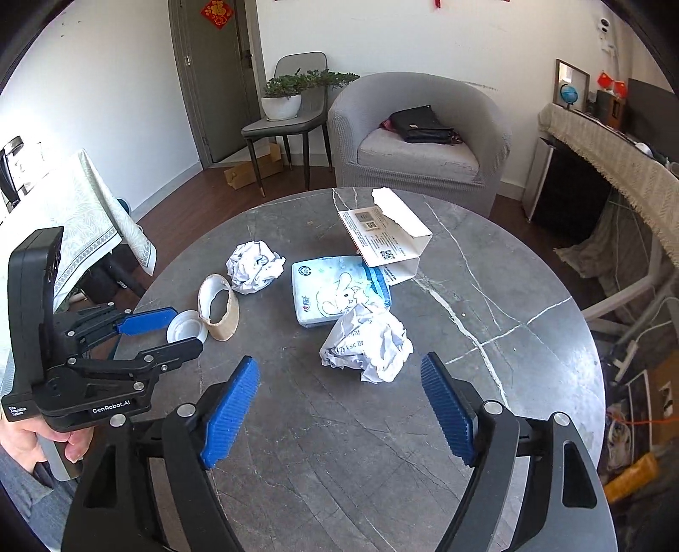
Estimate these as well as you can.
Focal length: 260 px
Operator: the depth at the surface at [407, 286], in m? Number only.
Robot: 0.228
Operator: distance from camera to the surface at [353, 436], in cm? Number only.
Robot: 14.7
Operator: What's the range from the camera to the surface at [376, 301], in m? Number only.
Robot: 0.196
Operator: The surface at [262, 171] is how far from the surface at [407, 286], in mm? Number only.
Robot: 1675
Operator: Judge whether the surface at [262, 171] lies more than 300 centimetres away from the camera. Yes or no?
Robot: No.
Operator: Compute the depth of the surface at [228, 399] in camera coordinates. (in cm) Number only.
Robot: 8.2
